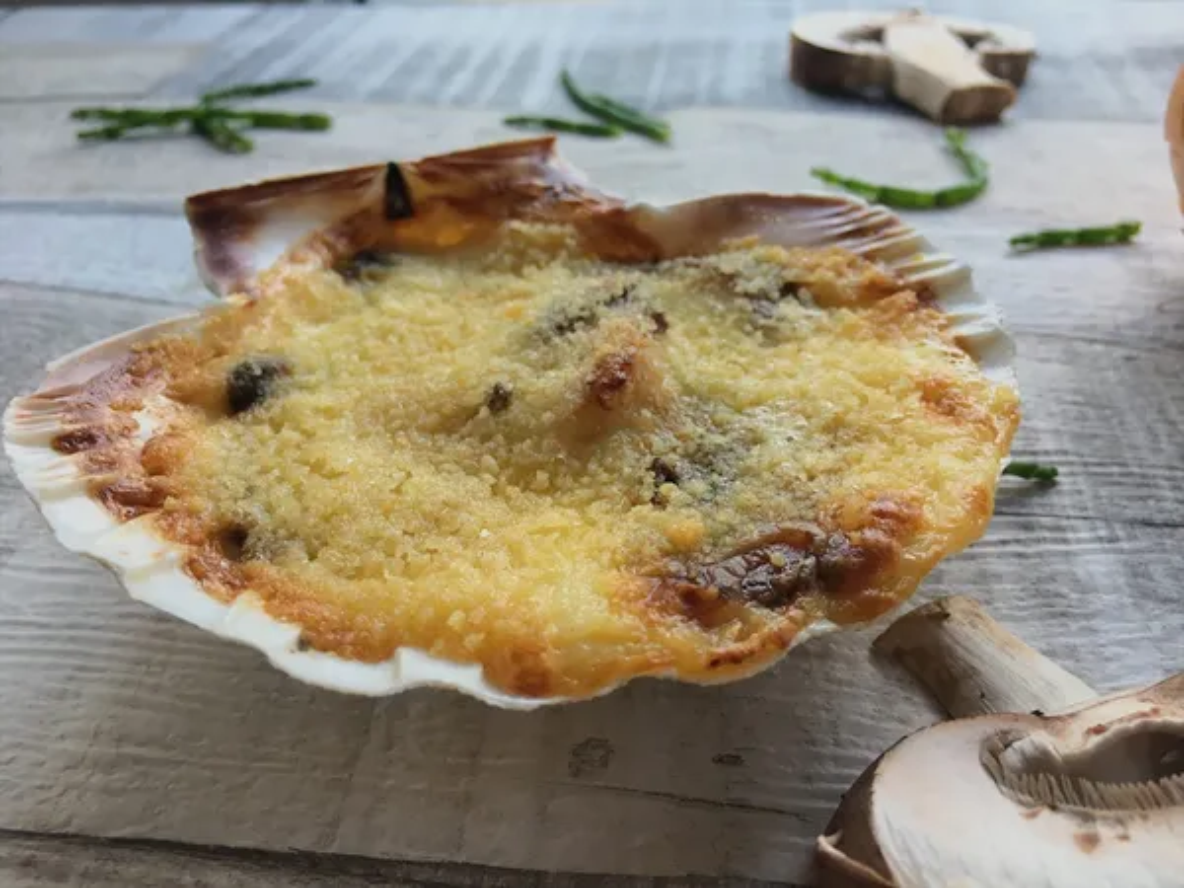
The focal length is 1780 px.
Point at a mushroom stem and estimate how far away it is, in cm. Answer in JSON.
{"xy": [977, 662], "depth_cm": 18.7}
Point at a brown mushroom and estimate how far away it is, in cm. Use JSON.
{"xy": [914, 60], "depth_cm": 36.1}
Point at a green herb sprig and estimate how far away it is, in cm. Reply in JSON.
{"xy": [206, 117], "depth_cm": 35.6}
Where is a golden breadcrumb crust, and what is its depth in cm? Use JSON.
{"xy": [563, 454], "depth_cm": 19.9}
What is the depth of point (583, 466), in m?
0.199
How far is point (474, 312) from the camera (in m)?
0.225
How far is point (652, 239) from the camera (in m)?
0.240
